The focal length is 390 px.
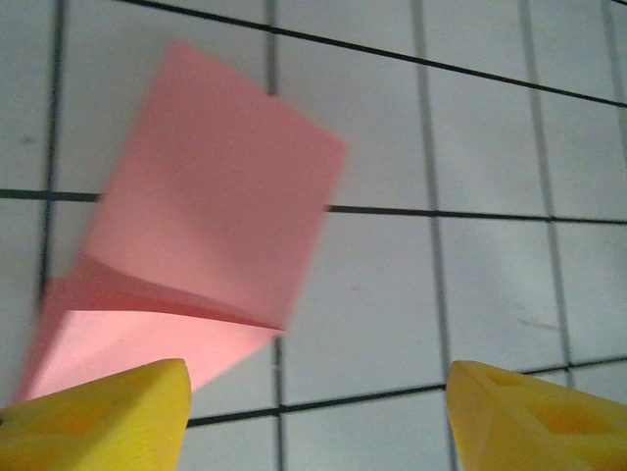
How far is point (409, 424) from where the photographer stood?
0.685 ft

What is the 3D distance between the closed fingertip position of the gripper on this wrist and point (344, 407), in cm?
11.7

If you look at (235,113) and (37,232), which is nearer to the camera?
(37,232)

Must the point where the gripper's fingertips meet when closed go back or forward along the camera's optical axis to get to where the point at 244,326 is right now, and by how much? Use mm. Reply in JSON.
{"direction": "forward", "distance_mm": 91}

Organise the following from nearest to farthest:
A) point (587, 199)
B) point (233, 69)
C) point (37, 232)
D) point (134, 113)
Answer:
point (37, 232) < point (134, 113) < point (233, 69) < point (587, 199)

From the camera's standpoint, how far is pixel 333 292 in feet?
0.669

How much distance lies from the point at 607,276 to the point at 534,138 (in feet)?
0.379

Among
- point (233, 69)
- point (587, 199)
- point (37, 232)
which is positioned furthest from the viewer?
point (587, 199)

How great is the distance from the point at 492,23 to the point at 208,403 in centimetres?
30.9

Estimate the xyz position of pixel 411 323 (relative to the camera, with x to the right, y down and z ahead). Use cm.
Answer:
(5.6, 4.8, 21.8)

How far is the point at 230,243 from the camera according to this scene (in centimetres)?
18.8

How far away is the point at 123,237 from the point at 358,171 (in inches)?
4.95

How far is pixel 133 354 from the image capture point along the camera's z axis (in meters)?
0.166

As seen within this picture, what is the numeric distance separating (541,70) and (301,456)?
311 mm

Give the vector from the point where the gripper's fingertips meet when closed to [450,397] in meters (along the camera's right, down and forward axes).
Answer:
(0.032, 0.004, -0.001)

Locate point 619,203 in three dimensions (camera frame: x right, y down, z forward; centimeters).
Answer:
(24.1, -2.7, 30.1)

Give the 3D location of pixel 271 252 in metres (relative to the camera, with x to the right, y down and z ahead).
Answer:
(-0.020, 0.007, 0.195)

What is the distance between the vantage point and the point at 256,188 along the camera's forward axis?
0.197 meters

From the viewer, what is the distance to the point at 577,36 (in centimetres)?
31.2

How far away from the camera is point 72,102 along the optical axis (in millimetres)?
172

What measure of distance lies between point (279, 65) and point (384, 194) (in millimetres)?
92

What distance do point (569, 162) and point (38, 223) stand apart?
1.101ft

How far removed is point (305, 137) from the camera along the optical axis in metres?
0.211

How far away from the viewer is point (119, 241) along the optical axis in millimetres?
171

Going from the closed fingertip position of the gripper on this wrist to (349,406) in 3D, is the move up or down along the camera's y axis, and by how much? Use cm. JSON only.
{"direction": "down", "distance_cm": 5.2}

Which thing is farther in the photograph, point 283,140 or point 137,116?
point 283,140
